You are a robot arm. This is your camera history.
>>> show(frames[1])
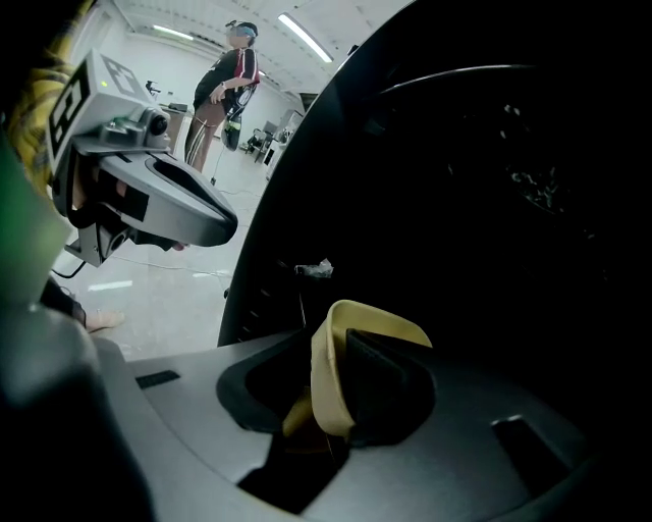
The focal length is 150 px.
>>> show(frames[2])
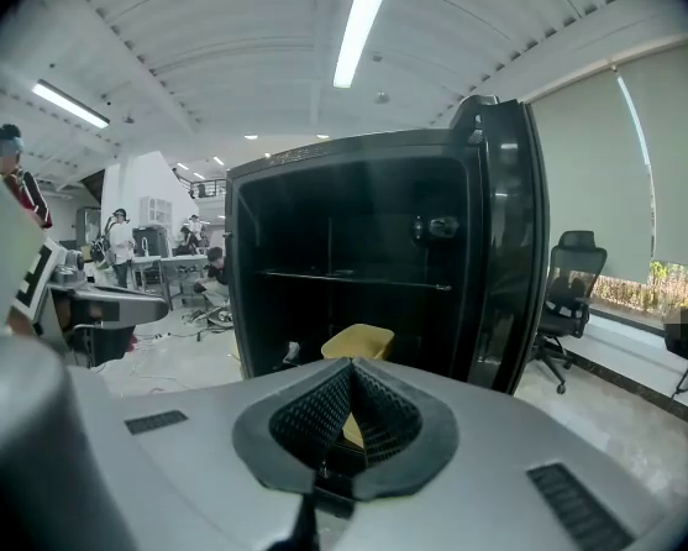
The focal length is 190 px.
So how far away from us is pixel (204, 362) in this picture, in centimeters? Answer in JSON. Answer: {"estimate_cm": 121.8}
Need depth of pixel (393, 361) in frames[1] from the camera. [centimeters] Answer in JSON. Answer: {"estimate_cm": 5.8}
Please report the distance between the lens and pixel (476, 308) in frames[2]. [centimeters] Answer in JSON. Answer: {"estimate_cm": 14.5}
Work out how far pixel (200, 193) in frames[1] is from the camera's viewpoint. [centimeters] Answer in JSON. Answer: {"estimate_cm": 10.6}
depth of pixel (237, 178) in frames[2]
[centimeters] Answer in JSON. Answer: {"estimate_cm": 23.0}
